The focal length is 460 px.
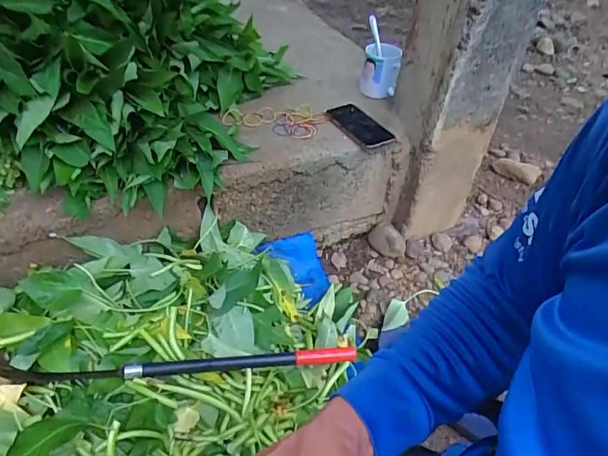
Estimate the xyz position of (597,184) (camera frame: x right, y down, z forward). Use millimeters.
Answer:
(154, -23, 247)

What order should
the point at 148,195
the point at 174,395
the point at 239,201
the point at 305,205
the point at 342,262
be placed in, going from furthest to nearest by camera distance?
the point at 342,262
the point at 305,205
the point at 239,201
the point at 148,195
the point at 174,395

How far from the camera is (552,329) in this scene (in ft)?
0.849

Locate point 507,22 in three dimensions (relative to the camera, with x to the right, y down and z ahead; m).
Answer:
(0.365, -0.369, 0.835)

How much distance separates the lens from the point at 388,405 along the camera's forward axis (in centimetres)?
34.9

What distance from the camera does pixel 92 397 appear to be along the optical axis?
640mm

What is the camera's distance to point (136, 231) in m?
0.812

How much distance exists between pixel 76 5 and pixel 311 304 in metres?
0.688

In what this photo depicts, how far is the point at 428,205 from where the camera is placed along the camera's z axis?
1063 mm

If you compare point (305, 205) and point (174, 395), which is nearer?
point (174, 395)

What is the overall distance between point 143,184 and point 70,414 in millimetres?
365

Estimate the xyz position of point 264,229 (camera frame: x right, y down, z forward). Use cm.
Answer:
(-8.5, 0.2, 96.0)

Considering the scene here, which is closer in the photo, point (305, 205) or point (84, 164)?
point (84, 164)

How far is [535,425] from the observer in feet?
0.809

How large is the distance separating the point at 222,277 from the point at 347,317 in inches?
10.31

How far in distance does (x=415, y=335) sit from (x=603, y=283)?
0.630 ft

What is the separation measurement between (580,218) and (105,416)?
2.041 ft

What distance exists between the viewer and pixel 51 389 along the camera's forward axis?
63.8 cm

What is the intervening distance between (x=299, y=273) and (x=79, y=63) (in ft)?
1.961

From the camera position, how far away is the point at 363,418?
340 mm

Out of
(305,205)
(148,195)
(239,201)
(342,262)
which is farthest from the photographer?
(342,262)

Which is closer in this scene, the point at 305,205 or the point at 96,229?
the point at 96,229

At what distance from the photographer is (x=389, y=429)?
0.351 metres
